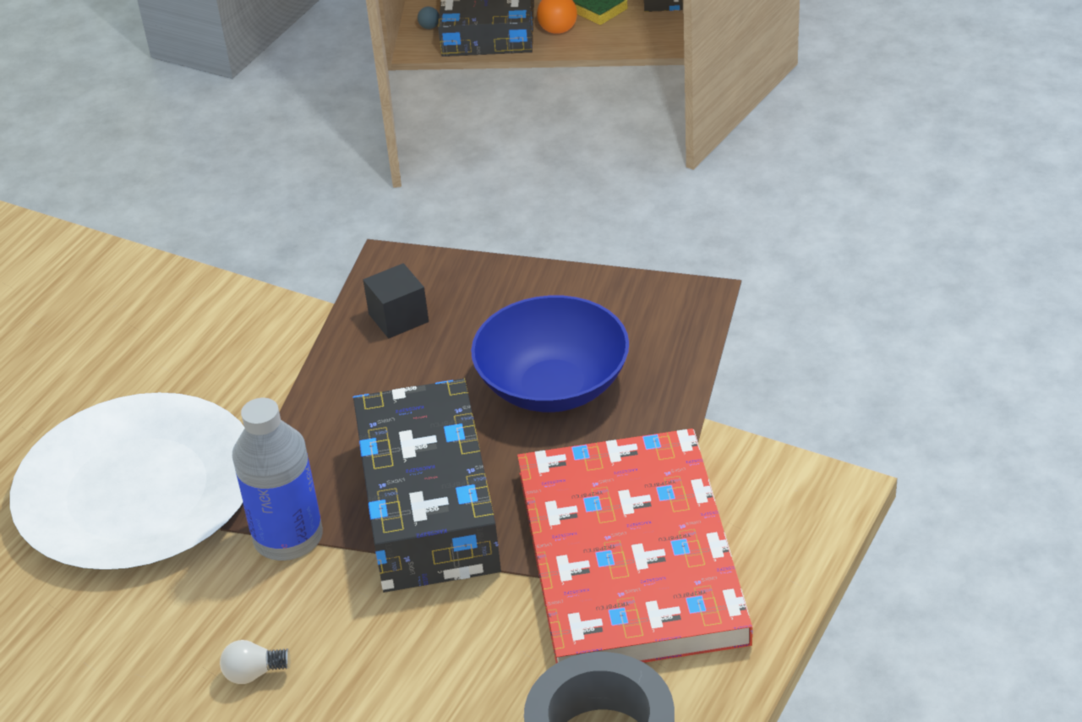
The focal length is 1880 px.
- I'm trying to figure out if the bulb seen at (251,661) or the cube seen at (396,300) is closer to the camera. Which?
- the bulb
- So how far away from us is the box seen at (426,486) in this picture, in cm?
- approximately 157 cm
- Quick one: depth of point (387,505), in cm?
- approximately 155 cm
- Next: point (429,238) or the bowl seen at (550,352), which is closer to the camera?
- the bowl seen at (550,352)
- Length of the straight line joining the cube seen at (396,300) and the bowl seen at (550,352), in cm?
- approximately 15 cm
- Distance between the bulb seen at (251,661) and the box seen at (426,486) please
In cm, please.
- approximately 20 cm
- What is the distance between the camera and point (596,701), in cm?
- approximately 145 cm
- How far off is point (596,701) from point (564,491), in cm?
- approximately 21 cm
